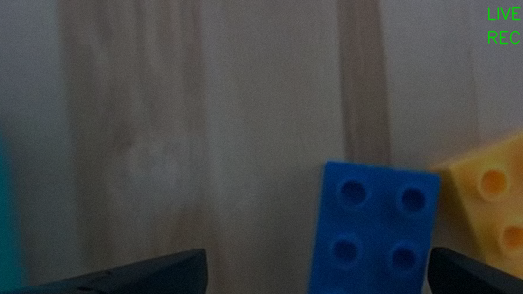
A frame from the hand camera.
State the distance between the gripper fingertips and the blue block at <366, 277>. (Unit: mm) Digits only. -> 15
